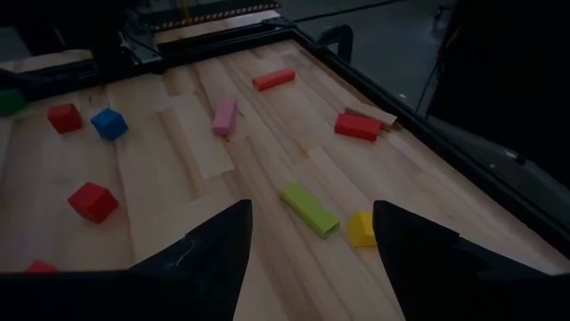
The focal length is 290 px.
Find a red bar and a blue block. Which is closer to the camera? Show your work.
Red bar: at (281, 76), depth: about 51.3 cm
Blue block: at (109, 124), depth: about 40.3 cm
Depths: 40.3 < 51.3
Answer: blue block
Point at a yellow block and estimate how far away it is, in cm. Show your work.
Location: (361, 231)
Endpoints: (358, 211), (363, 245)
Span in pixels = sqrt((363 - 358)^2 + (245 - 211)^2) = 34 px
True span: about 3.4 cm
Distance = focal length * true span / span in pixels = 290 * 3.4 / 34 = 29.0 cm
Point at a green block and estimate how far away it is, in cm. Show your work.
Location: (319, 218)
Endpoints: (287, 186), (332, 231)
Span in pixels = sqrt((332 - 287)^2 + (231 - 186)^2) = 64 px
True span: about 7.3 cm
Distance = focal length * true span / span in pixels = 290 * 7.3 / 64 = 33.1 cm
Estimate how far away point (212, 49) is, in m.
0.581
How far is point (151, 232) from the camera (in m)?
0.314
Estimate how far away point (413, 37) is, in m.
2.674
